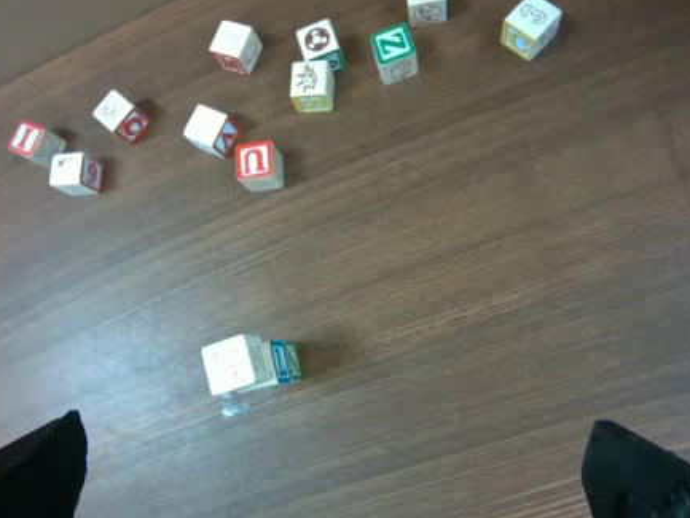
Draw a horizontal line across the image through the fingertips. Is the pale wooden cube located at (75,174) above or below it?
above
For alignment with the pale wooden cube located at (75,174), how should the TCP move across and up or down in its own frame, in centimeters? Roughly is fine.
23 cm left / 5 cm down
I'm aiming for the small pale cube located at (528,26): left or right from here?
right
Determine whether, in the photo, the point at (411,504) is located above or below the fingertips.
below
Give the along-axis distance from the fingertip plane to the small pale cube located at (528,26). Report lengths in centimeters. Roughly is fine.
35 cm
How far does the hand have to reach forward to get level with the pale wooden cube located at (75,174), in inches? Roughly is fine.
14 in
